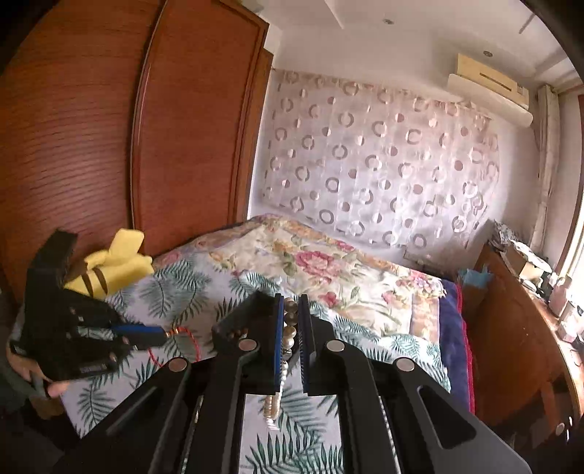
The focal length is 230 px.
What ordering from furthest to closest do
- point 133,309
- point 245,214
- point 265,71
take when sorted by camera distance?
point 245,214 > point 265,71 > point 133,309

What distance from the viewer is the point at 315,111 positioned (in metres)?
1.88

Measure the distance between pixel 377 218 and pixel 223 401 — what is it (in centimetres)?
211.6

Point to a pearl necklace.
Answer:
(288, 328)

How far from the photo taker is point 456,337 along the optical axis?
30.46 inches

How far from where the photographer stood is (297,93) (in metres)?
1.88

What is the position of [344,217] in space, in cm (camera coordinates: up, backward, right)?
(27.1, -211.9, 51.8)

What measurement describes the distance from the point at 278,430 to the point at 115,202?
0.98 meters

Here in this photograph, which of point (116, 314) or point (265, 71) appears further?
point (265, 71)

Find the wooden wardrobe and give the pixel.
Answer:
(110,128)

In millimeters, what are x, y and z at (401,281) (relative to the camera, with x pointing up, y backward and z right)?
(-205, -1174, 634)

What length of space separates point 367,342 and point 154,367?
1.265 feet

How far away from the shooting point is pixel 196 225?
1227 mm

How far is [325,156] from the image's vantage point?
6.561 ft

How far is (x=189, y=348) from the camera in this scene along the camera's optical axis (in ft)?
1.06

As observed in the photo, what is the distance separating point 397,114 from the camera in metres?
1.57

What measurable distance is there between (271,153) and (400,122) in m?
1.33

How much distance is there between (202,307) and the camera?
1.361 feet

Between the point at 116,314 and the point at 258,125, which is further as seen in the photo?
the point at 258,125
